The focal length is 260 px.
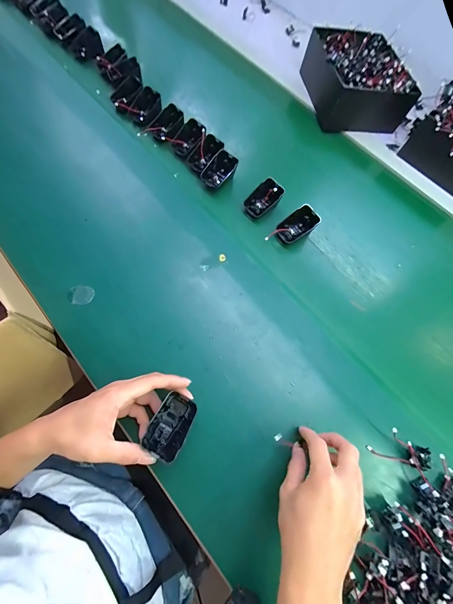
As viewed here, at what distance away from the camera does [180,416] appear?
32.3 centimetres

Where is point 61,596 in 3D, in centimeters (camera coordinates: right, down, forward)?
(-17.1, 30.4, 26.8)

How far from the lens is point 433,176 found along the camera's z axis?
527 mm

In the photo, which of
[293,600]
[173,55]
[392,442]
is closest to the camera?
[293,600]

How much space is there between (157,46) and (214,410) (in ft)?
3.993

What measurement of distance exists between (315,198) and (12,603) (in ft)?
2.892

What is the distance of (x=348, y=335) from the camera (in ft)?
1.329

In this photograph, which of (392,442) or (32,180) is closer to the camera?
(392,442)

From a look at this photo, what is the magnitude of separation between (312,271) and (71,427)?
1.279ft

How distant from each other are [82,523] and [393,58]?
99.3cm

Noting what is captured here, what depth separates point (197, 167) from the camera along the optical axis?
0.495 metres

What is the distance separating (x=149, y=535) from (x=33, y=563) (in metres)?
0.148

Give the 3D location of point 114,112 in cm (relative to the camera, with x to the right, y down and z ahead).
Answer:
(-23.5, -40.0, 54.7)

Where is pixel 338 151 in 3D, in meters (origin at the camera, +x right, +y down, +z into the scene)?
(0.280, -0.374, 0.646)

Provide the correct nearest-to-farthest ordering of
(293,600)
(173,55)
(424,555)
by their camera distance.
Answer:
1. (293,600)
2. (424,555)
3. (173,55)

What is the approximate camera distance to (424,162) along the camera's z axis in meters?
0.517

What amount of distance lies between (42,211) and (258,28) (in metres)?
0.767

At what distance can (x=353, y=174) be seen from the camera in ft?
2.235

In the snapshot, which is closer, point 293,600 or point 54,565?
point 293,600

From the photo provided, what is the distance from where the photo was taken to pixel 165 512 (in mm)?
402

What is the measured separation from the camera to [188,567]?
39.2 cm

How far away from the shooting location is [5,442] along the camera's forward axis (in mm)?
276

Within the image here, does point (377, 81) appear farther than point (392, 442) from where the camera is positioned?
Yes
